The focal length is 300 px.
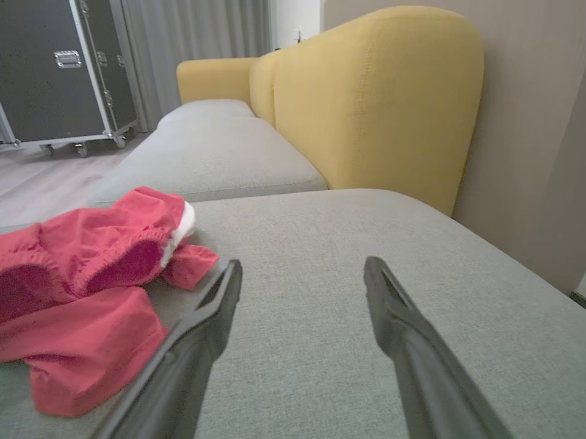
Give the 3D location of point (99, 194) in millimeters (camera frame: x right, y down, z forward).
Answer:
(-427, -54, 671)

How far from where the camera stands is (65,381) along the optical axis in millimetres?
176

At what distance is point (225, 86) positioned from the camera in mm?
2691

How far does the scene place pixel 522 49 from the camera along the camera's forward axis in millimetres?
592

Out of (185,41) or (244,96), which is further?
(185,41)

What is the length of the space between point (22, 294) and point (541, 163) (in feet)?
2.584

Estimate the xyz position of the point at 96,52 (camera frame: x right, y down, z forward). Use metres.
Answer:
(-1.481, -1.259, 2.345)

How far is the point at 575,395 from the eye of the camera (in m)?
0.191

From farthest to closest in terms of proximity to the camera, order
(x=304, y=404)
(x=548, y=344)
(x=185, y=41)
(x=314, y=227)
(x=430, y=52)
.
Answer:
(x=185, y=41), (x=430, y=52), (x=314, y=227), (x=548, y=344), (x=304, y=404)

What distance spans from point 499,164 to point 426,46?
0.982 feet

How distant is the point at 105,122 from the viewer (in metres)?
2.399

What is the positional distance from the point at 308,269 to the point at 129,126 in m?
3.140

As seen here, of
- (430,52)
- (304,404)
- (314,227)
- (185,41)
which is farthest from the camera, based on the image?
(185,41)

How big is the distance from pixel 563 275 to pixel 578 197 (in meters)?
0.221

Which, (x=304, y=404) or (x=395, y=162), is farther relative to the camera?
(x=395, y=162)

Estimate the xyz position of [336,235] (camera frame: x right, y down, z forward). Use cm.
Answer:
(5.4, 2.1, 37.9)

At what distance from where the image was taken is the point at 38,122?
7.504 ft

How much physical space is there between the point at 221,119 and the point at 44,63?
1.696 m

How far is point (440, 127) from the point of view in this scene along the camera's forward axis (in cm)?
67.2

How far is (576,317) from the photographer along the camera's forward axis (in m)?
0.258

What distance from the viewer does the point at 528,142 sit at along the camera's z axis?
0.597 m

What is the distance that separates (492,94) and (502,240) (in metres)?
0.326

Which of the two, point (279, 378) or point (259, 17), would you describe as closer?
point (279, 378)
